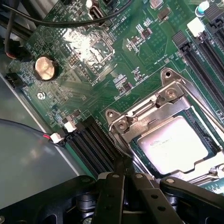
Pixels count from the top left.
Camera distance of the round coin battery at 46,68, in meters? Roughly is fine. 0.16
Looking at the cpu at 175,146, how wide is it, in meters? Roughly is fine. 0.04
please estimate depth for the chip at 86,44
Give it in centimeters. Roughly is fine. 15
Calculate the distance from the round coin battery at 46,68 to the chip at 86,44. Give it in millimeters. 42
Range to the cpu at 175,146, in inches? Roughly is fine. 6
